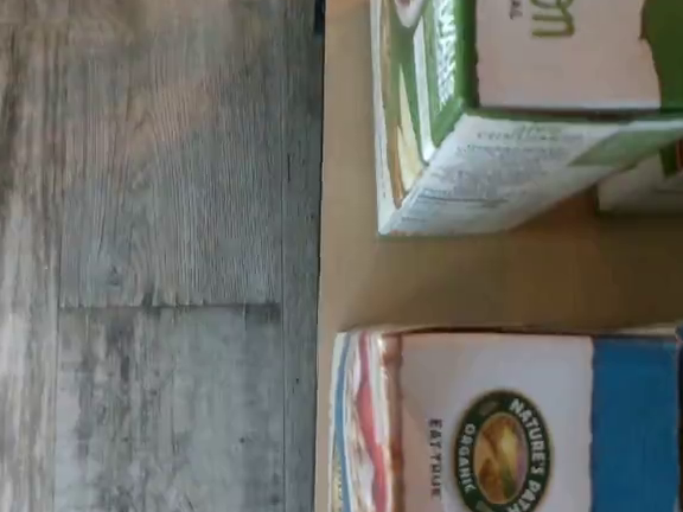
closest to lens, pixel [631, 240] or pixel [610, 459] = Pixel [610, 459].
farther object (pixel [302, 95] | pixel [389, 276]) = Pixel [302, 95].
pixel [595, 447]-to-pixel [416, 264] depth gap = 0.20 m.
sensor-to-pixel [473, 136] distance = 0.18 m.
